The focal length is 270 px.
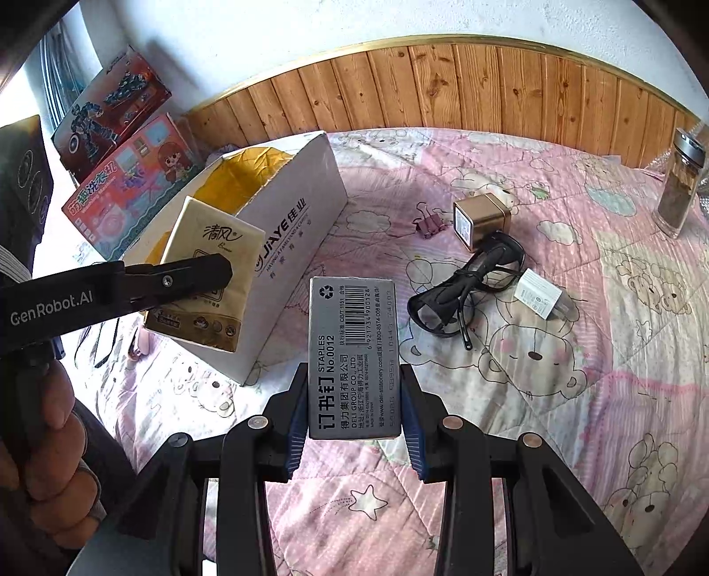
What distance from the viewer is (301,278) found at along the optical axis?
322mm

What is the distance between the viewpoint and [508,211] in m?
0.245

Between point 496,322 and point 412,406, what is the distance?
7.01 inches

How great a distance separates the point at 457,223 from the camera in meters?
0.288

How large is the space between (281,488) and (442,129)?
0.648 m

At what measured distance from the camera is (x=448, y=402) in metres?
0.198

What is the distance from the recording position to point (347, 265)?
12.39 inches

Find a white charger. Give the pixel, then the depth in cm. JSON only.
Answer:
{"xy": [539, 295], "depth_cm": 20.4}

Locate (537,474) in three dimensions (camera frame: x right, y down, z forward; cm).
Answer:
(4.9, 4.6, 4.9)

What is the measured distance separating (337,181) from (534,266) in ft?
0.898

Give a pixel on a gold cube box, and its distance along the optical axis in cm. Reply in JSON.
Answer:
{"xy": [481, 219], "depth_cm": 24.9}

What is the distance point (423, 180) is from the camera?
38.0 centimetres

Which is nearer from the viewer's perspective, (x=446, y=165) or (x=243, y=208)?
(x=243, y=208)

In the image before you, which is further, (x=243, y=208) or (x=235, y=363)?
(x=235, y=363)

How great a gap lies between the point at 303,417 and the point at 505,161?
19.38 inches

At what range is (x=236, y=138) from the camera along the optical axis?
705mm

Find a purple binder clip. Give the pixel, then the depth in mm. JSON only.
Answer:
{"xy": [428, 224], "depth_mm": 310}

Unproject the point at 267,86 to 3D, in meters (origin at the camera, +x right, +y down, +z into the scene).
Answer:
(-0.228, -0.564, 0.526)

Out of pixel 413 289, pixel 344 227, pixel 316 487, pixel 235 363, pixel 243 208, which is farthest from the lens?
pixel 344 227

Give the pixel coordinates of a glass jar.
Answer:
(678, 186)

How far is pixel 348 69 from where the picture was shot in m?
0.446
